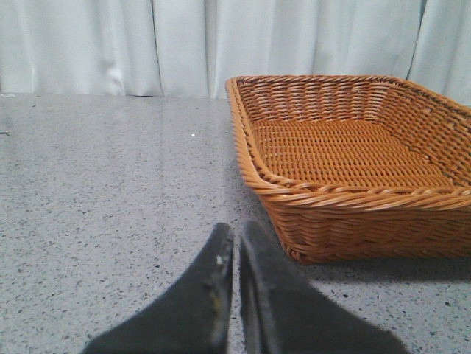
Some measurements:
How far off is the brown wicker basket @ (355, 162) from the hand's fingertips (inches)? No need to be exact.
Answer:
approx. 11 in
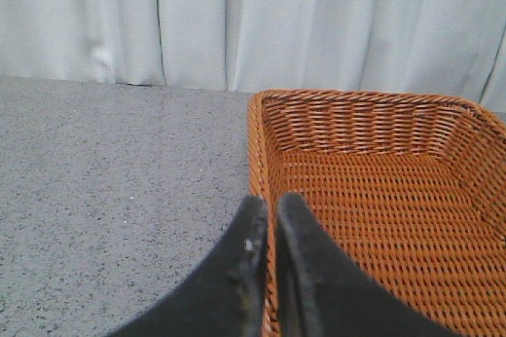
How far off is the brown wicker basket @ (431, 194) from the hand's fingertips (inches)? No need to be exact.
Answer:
approx. 14 in
